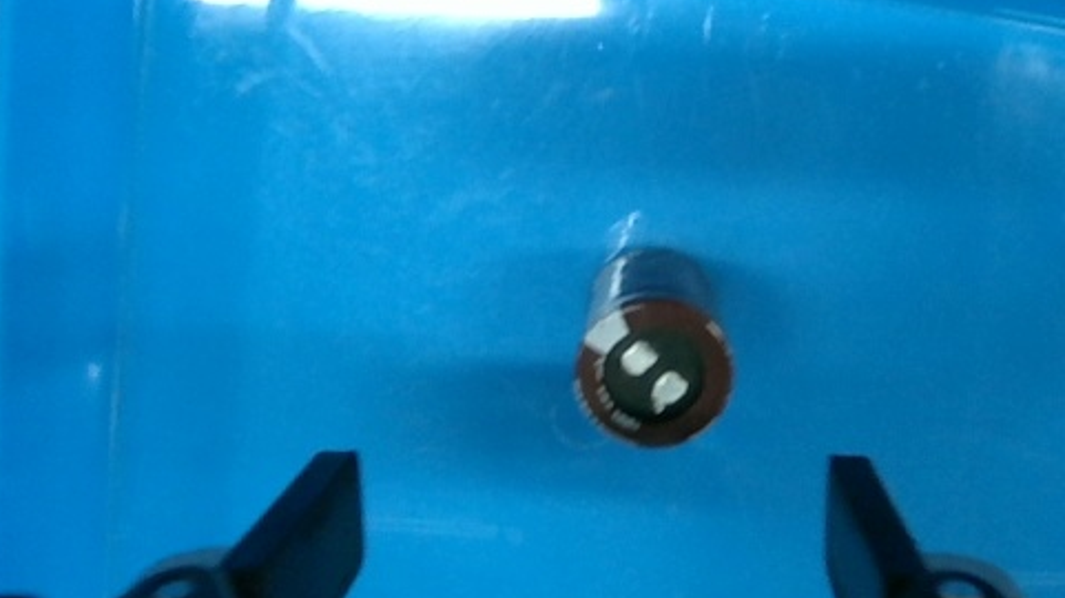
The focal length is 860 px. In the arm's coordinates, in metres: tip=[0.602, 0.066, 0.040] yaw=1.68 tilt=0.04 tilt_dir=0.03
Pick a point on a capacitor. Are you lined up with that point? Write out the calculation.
Capacitor: at (654, 368)
Where the gripper would land: (605, 420)
Error right in the picture ≈ 0.012 m
Error up in the picture ≈ 0.027 m
Picture right, in the arm's axes = (cos(yaw), sin(yaw)) = (cos(1.68), sin(1.68)) = (-0.109, 0.994)
Picture up, in the arm's axes = (-sin(yaw), cos(yaw)) = (-0.994, -0.109)
Move = error right * picture right + error up * picture up = 0.012 * (-0.109, 0.994) + 0.027 * (-0.994, -0.109) = (-0.028, 0.009) m
New position = tip + move = (0.602, 0.066) + (-0.028, 0.009) = (0.574, 0.075) m
Distance to move = sqrt((-0.028)^2 + 0.009^2) = 0.029 m
Lined up (within 0.02 m)? 0.029 >= 0.02, so no
